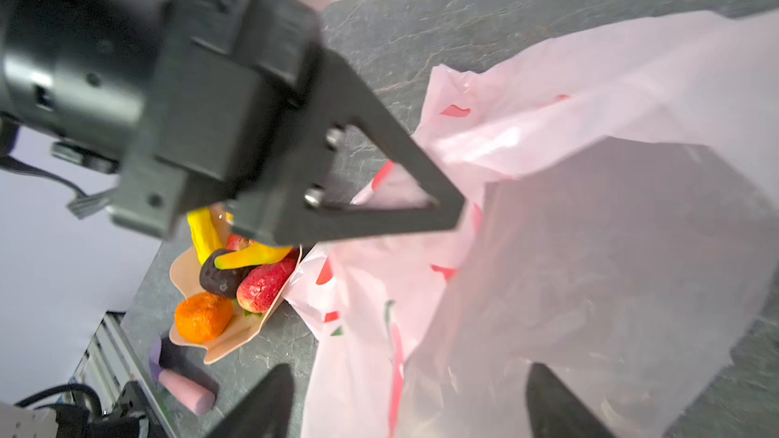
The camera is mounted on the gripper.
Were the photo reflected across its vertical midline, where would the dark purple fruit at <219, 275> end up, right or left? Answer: Right
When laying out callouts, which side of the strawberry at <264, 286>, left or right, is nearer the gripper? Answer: Right
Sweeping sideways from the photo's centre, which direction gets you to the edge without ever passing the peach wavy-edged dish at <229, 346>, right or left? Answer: Right
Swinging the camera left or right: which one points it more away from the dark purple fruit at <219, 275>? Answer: Right
